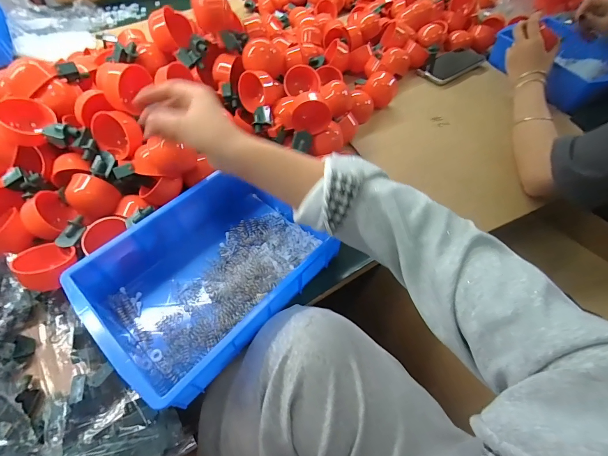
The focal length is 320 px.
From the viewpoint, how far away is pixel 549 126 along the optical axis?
57.9cm

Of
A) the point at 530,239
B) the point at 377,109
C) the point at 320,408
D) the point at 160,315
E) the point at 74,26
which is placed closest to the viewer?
the point at 320,408

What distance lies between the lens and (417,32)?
792 mm

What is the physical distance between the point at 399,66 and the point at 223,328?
65.2cm

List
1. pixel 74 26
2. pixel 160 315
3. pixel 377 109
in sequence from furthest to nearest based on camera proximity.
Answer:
1. pixel 74 26
2. pixel 377 109
3. pixel 160 315

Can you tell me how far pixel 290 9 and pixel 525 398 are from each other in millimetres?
1081

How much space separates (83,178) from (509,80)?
80.5 cm

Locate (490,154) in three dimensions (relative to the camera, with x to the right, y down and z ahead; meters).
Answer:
(0.363, -0.143, 0.627)

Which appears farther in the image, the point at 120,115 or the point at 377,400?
the point at 120,115

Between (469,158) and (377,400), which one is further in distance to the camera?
(469,158)

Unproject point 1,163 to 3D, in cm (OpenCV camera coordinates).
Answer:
(-41.7, -8.9, 44.3)

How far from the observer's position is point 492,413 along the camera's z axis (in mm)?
213

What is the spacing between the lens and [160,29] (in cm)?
51.2

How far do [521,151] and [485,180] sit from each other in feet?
0.263

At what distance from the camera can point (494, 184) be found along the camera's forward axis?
62.1 cm

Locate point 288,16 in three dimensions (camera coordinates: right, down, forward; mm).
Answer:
(-46, -626, 953)

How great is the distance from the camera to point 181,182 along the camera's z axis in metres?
0.477

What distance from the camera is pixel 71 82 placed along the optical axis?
49.2 cm

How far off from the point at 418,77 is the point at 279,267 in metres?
0.560

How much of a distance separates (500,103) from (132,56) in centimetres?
69.2

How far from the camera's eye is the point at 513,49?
67.3cm

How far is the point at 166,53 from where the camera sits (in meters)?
0.532

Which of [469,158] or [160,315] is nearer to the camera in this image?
[160,315]
